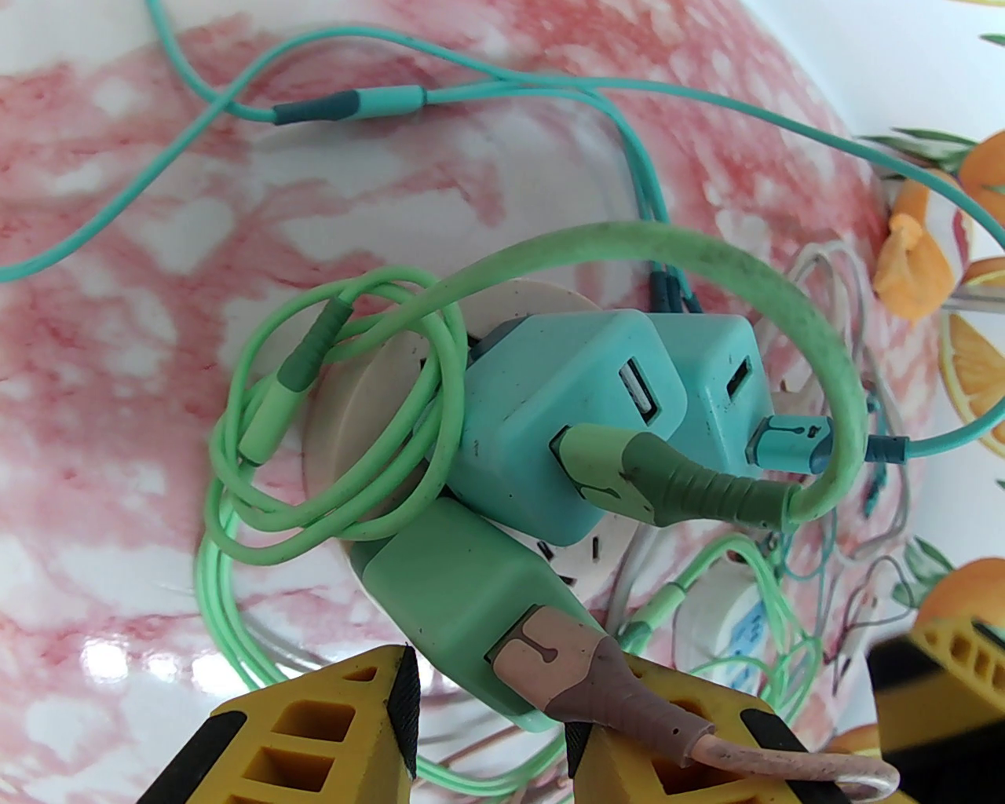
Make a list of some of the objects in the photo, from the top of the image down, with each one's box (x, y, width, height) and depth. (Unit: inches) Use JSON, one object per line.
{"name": "white cable", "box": [754, 240, 113, 175], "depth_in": 8.2}
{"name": "round white power strip", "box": [303, 280, 333, 322], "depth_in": 4.2}
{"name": "green charger", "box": [350, 498, 252, 234], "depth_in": 3.2}
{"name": "white cable", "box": [605, 523, 56, 113], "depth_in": 8.0}
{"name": "round white power strip", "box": [674, 557, 94, 138], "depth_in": 8.1}
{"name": "white cable", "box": [242, 613, 89, 61], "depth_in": 5.4}

